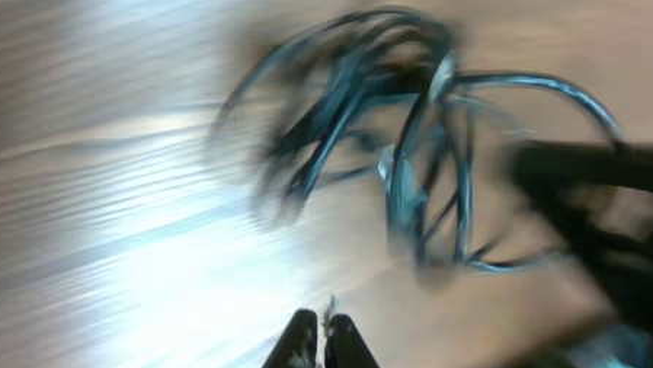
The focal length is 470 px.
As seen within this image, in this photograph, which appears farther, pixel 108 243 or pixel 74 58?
pixel 108 243

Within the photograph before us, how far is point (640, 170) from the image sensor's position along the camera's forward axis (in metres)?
0.173

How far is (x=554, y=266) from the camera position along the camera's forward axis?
0.494 meters

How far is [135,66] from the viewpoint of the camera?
0.860 feet

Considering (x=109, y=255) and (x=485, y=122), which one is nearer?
(x=109, y=255)

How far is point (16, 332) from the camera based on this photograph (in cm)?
29.0

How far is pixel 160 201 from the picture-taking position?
29.7 centimetres

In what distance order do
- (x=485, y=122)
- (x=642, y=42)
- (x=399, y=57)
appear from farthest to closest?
(x=642, y=42), (x=485, y=122), (x=399, y=57)

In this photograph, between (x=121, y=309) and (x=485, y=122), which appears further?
(x=485, y=122)

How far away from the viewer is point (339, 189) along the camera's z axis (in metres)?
0.349

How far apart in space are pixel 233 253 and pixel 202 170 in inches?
2.61

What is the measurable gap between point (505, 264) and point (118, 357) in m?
0.344

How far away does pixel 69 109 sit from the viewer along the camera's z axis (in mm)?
257

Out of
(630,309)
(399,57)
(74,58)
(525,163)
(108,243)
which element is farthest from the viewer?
(399,57)

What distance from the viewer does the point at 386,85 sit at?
0.331 meters

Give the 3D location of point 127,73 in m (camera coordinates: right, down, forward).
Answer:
(-0.111, -0.062, 0.262)

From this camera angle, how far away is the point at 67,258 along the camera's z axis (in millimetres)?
286

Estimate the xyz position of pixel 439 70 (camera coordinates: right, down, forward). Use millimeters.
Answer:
(84, -84, 346)

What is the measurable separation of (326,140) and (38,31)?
7.06 inches

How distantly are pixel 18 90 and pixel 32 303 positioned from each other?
12.9 cm

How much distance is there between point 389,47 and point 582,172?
0.563 feet

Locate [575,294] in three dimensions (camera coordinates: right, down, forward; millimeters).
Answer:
(277, 123, 527)

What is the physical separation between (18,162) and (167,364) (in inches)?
6.88
